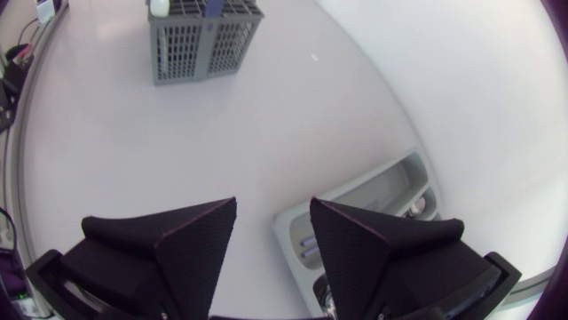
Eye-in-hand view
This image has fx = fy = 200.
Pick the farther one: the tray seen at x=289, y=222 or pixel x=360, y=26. pixel x=360, y=26
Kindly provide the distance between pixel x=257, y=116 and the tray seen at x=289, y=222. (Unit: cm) 16.3 centimetres
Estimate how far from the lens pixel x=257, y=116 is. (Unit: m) 0.302 metres
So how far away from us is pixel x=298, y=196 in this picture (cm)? 27.4 centimetres
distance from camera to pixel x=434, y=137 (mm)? 471 millimetres
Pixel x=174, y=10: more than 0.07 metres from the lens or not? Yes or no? yes
